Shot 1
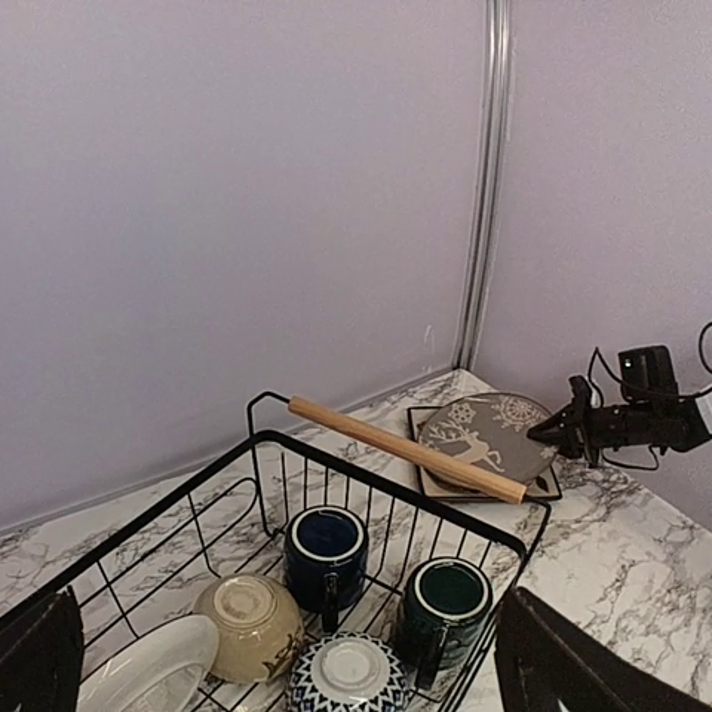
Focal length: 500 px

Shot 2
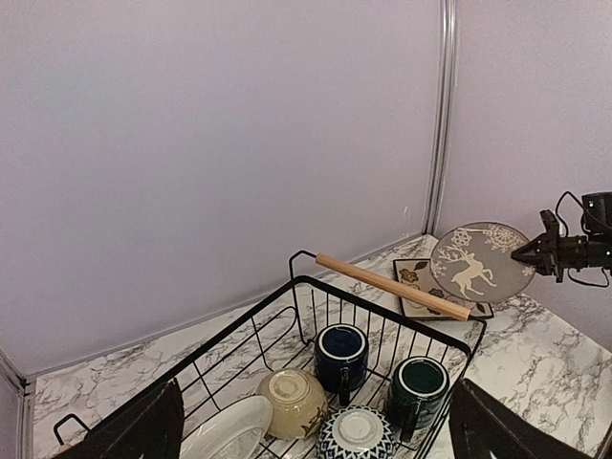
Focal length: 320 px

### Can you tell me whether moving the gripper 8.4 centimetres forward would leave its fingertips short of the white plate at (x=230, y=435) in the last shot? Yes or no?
yes

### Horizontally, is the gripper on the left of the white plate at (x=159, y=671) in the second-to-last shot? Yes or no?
no

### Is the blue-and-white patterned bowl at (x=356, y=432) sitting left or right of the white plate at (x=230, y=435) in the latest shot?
right

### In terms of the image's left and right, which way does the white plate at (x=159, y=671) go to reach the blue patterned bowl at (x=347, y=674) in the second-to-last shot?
right

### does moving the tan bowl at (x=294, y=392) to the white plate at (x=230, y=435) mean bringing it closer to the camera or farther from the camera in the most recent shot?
closer

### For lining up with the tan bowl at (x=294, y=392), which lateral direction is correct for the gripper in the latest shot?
left

